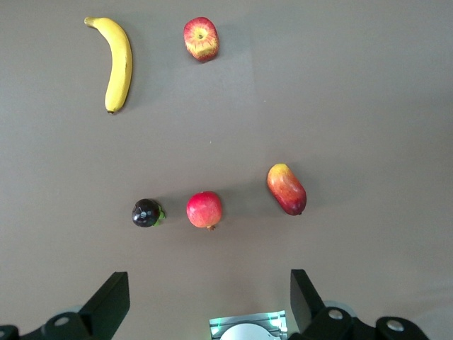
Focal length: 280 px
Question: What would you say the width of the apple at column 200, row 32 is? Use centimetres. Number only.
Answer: 6.2

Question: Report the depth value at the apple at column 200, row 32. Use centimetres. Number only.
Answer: 51.4

